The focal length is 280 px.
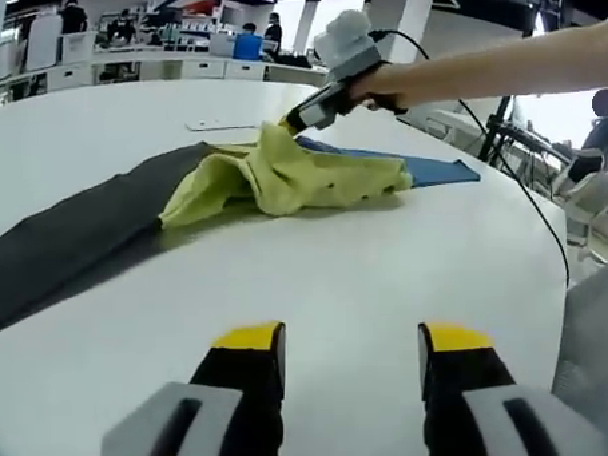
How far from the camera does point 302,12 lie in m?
5.168

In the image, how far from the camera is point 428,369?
82mm

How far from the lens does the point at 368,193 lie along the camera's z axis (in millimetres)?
324

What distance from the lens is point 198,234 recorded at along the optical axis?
0.232m

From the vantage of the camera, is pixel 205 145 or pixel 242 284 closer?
pixel 242 284

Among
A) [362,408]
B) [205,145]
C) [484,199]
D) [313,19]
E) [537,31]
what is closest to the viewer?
[362,408]

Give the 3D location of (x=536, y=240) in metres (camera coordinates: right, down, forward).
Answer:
(0.372, 0.028, 0.343)

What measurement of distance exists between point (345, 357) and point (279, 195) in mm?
173

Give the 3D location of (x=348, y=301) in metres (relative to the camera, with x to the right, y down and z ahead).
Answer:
(0.031, 0.054, 0.202)

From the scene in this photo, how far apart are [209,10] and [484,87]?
733.5 cm

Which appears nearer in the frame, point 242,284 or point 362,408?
point 362,408

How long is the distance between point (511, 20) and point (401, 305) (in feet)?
17.625

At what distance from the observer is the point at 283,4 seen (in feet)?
17.573

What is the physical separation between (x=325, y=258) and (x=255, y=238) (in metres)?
0.063

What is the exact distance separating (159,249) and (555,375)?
0.353 metres

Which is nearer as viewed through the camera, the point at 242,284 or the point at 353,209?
the point at 242,284

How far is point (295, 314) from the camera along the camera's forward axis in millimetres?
185

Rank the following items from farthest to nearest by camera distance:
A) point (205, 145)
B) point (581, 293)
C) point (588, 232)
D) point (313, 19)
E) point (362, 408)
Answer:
point (313, 19)
point (588, 232)
point (205, 145)
point (581, 293)
point (362, 408)

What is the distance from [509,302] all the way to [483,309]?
0.143 ft

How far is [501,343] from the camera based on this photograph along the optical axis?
0.176 m

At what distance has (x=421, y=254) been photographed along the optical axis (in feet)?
0.873

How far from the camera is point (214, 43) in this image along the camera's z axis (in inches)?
93.10

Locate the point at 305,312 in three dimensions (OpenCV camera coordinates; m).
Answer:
(0.000, 0.058, 0.188)
